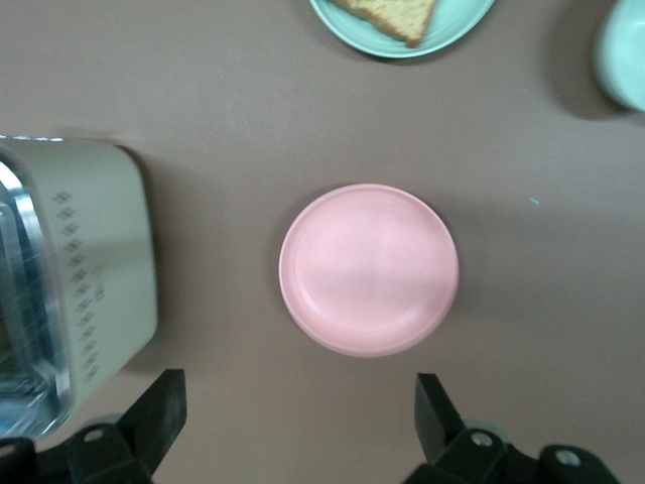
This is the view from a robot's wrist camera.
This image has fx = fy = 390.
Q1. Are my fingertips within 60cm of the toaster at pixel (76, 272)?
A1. yes

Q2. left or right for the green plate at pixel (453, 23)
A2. right

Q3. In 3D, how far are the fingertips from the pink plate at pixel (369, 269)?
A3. 30.3cm

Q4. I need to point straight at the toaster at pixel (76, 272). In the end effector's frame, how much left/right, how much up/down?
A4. left by 20.0cm and up by 2.6cm

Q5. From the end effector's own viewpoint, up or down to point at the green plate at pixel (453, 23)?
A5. up

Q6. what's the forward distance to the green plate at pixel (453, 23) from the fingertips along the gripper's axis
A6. 24.8cm

